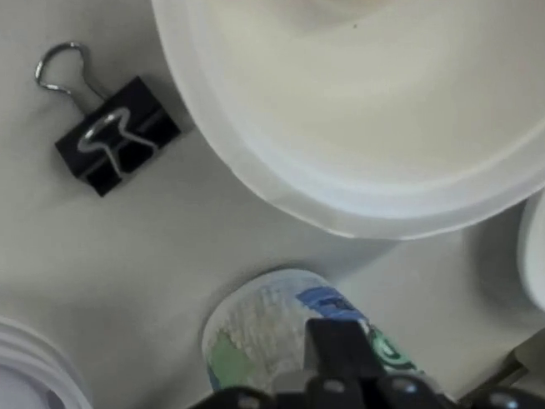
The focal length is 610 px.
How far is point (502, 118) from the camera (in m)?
0.17
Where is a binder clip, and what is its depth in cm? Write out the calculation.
Location: (126, 131)
Opposite edges: (48, 51), (138, 167)
Apparent span = sqrt((138 - 48)^2 + (167 - 51)^2) = 147 px
Actual span: about 4.0 cm
Depth = focal length * actual span / apparent span = 610 * 4.0 / 147 = 16.6 cm
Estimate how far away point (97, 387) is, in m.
0.23
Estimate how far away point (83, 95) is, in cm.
17.6
